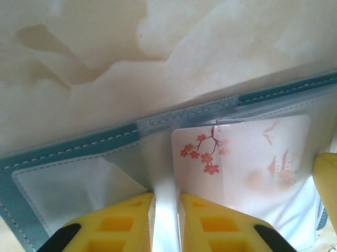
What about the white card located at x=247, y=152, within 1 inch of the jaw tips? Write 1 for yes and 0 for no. 0
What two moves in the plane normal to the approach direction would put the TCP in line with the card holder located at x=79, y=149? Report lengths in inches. left: 1.3 / up: 1.2
